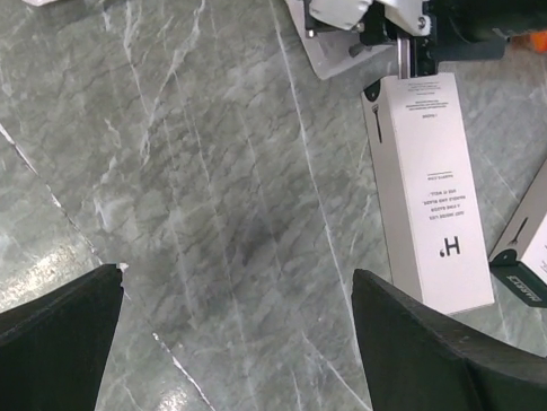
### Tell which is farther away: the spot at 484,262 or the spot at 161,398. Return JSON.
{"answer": "spot at 484,262"}

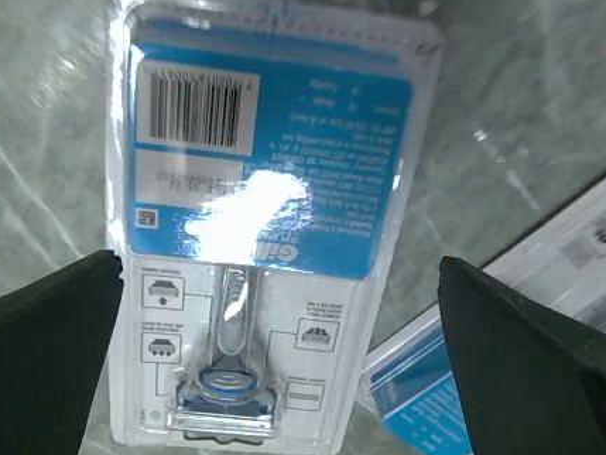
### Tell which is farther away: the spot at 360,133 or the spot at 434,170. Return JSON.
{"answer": "spot at 434,170"}

